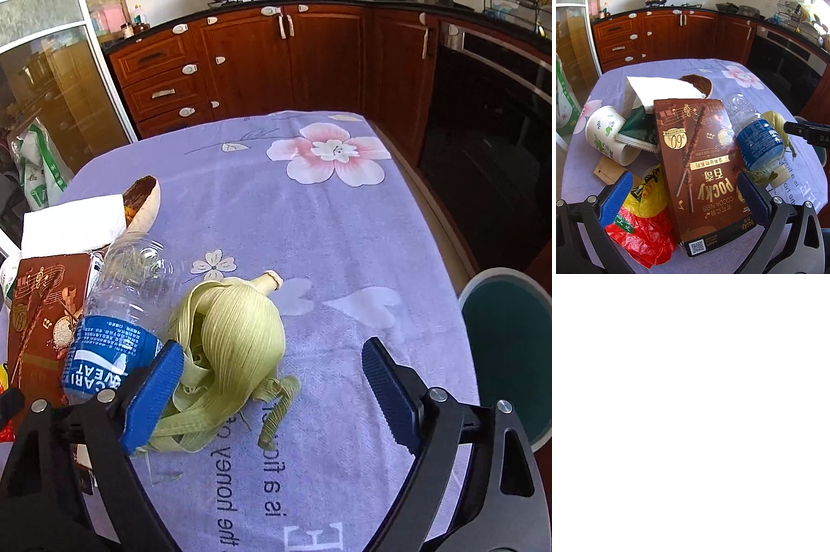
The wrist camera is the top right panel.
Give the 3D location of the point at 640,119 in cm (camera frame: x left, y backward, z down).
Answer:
(6.9, -15.9, -2.3)

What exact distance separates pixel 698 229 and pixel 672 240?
1.21 inches

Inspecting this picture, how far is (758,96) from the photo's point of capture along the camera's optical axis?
0.335 metres

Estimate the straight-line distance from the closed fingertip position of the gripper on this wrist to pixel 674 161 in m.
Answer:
0.013

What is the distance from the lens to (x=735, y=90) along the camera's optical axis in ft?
1.101

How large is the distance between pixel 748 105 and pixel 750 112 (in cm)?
2.0

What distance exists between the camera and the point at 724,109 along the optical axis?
185 mm

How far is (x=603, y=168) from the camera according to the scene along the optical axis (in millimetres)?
161

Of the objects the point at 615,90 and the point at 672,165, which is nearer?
the point at 672,165

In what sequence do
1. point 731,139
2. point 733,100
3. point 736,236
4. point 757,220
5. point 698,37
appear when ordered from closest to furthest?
point 757,220, point 736,236, point 731,139, point 733,100, point 698,37

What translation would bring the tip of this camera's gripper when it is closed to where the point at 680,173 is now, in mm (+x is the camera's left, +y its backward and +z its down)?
(3, 3, 2)

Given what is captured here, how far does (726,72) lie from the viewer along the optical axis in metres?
0.405

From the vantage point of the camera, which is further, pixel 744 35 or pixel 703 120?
pixel 744 35

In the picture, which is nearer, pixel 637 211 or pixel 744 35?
pixel 637 211

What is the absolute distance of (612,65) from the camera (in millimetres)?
948

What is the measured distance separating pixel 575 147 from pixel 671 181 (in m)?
0.226

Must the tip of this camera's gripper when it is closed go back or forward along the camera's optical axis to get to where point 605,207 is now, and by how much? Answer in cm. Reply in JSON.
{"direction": "back", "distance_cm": 7.3}

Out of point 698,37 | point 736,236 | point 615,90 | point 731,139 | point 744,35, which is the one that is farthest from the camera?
point 698,37

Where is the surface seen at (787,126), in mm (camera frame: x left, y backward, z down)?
(-152, -166, -16)

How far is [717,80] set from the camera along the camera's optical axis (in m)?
0.358

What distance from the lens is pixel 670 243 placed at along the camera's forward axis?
10.1 centimetres

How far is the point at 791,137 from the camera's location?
0.830 feet

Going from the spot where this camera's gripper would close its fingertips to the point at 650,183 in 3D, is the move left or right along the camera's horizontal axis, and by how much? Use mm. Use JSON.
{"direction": "left", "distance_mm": 41}

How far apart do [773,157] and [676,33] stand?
1314 millimetres

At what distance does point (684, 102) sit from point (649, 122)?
0.172 ft

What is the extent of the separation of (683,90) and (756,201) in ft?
0.675

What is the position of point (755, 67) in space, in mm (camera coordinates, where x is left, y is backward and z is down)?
(-507, -831, -542)
